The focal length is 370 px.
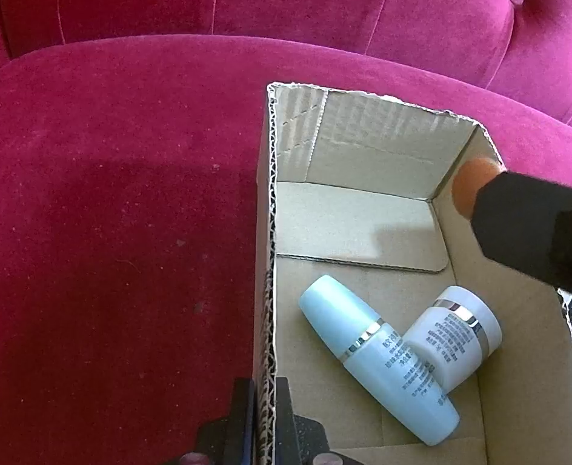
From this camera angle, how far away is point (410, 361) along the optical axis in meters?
0.134

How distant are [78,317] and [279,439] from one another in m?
0.115

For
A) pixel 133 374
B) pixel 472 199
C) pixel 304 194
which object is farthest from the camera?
pixel 304 194

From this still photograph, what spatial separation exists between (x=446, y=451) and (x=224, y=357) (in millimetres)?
107

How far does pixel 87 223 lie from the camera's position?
0.178 meters

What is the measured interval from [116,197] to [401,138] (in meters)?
0.156

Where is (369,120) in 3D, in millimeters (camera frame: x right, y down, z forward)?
(42, -57, 181)

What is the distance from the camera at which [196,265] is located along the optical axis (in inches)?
6.76

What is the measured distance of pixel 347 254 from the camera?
18.8 centimetres

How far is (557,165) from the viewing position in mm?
324

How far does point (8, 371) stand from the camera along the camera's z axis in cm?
12.2

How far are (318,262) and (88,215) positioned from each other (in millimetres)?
125

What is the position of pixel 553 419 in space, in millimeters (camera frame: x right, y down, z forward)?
(104, 64, 101)

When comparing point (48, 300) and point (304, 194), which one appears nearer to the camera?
point (48, 300)

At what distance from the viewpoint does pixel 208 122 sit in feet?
0.808

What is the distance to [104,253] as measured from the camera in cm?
16.8

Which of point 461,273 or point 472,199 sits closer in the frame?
point 472,199

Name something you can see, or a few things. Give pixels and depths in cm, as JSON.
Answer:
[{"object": "open cardboard box", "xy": [530, 419], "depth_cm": 11.4}, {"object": "pale blue bottle", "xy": [375, 362], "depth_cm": 13.4}, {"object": "white jar", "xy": [454, 334], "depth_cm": 13.5}]
